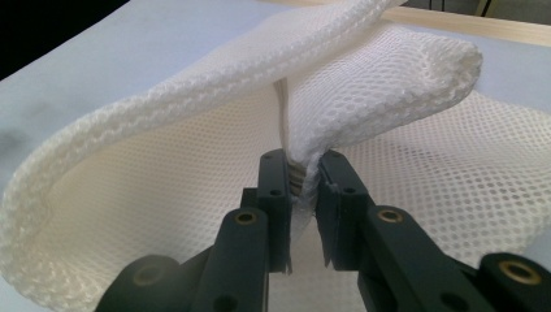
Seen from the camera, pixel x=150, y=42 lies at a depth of 38.1 centimeters.
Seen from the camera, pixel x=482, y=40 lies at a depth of 29.2 centimeters.
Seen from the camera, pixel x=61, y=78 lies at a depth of 36.5 centimeters.
